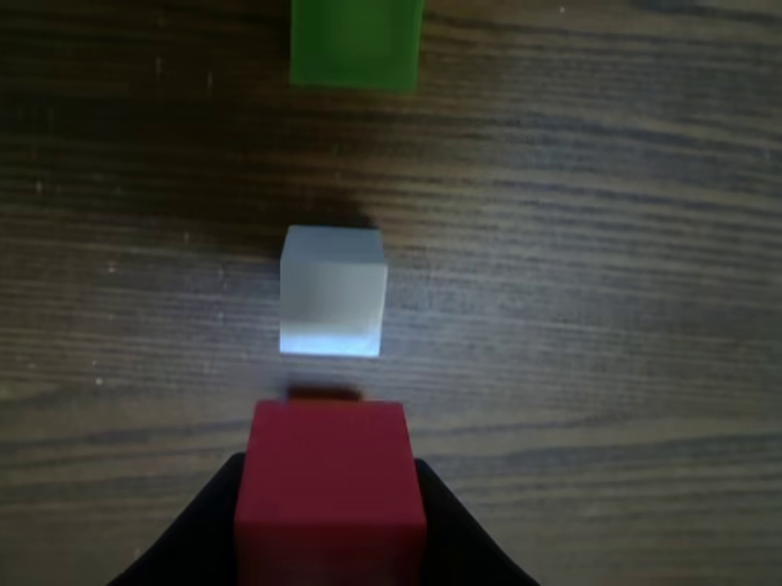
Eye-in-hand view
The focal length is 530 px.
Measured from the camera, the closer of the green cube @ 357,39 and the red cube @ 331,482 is the red cube.
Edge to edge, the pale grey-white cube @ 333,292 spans 1 inch.
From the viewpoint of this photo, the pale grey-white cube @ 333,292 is 5 inches away.
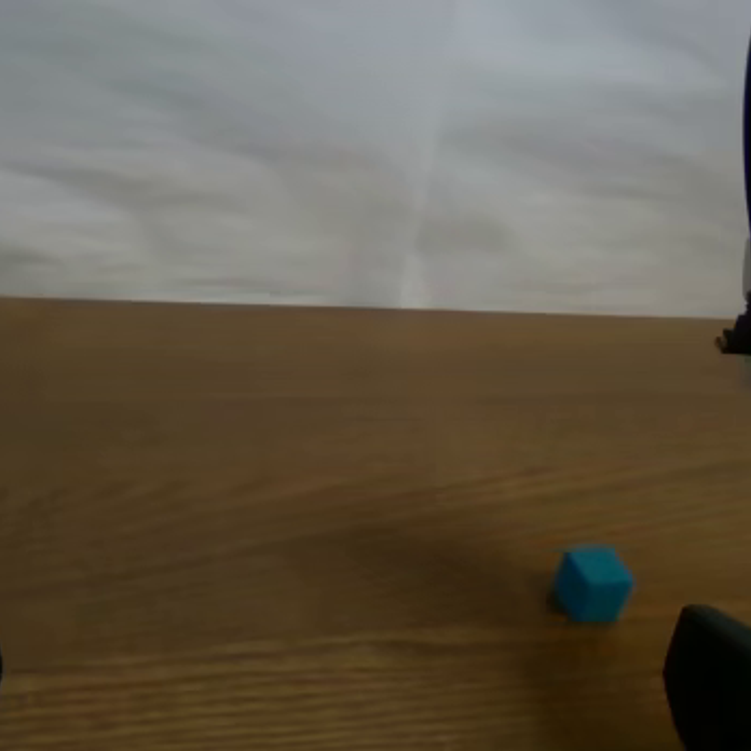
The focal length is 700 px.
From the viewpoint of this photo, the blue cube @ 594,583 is 13 inches away.
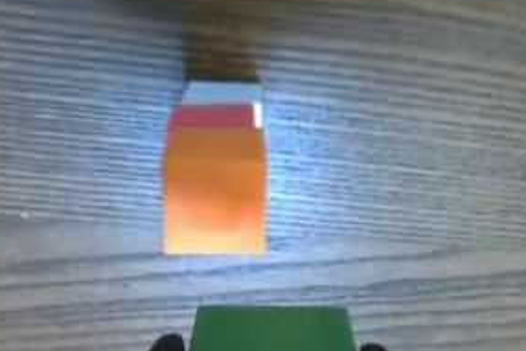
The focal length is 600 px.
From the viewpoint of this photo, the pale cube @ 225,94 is 8 inches away.
